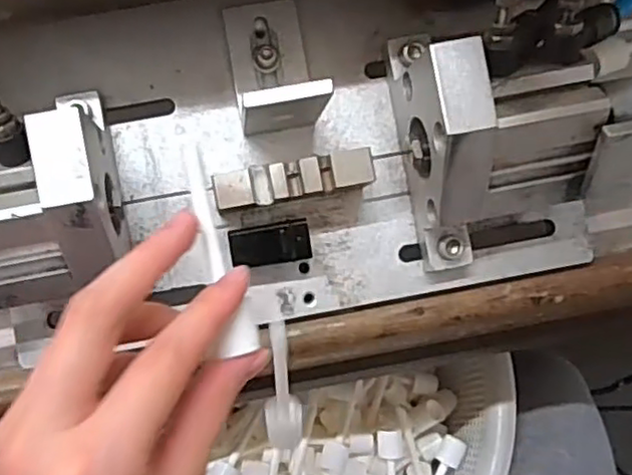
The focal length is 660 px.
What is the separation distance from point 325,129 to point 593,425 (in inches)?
14.45

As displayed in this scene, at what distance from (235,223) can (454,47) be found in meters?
0.126

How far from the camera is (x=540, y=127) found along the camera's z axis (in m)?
0.270

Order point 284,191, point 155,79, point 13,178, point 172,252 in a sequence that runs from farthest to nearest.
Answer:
point 155,79 > point 284,191 > point 13,178 > point 172,252

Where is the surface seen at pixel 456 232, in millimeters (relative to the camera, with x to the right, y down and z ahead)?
(64, -2, 313)

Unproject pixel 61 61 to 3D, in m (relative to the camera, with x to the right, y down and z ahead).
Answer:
(-0.121, -0.084, 0.307)

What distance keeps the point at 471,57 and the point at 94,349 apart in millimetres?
175

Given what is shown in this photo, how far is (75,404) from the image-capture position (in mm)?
194

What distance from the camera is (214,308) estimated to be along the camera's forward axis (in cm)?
22.2

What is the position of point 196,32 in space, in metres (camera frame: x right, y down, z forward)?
(-0.058, -0.099, 0.316)

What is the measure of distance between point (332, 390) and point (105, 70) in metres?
0.295

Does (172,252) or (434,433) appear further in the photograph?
(434,433)

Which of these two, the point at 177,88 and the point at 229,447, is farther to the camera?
the point at 229,447

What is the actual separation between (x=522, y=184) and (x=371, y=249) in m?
0.075

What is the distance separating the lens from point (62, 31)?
0.309 metres

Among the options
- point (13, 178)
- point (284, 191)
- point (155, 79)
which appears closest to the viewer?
point (13, 178)

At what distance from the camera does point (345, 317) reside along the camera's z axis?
32.4 centimetres

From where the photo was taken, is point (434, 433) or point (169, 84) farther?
point (434, 433)

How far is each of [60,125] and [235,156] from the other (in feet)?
0.314

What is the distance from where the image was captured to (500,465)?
0.486m

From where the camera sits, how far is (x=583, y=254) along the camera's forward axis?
336 millimetres

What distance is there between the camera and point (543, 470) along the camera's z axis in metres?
0.491

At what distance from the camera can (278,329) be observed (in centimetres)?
30.7
